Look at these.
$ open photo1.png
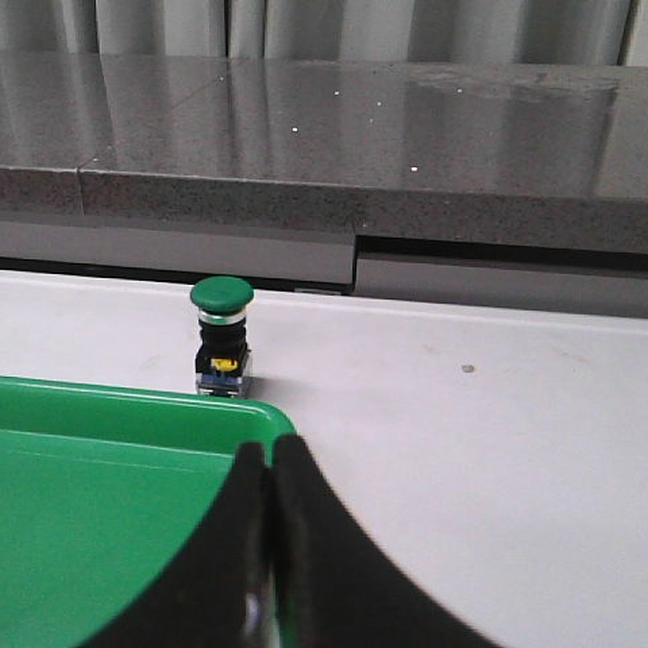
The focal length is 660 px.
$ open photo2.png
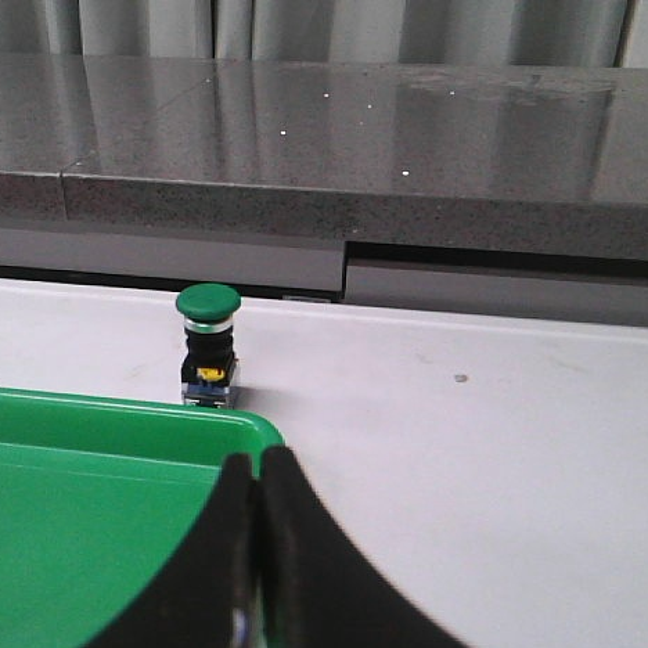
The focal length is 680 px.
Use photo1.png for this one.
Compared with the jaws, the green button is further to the left in the image.
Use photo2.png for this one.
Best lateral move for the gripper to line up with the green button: left.
